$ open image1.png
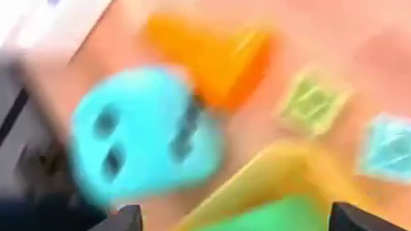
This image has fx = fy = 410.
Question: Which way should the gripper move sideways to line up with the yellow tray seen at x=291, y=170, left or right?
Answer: Right.

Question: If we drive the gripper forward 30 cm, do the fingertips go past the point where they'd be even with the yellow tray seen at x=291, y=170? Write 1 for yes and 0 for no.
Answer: 1

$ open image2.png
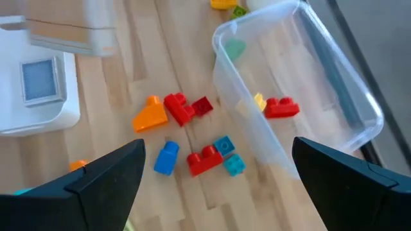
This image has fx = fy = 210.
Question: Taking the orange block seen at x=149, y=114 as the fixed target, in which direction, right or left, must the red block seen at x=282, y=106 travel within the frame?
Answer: Left.

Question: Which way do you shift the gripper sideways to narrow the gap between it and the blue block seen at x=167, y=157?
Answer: Left.

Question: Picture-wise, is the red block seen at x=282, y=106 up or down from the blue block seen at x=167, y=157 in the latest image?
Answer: Up.

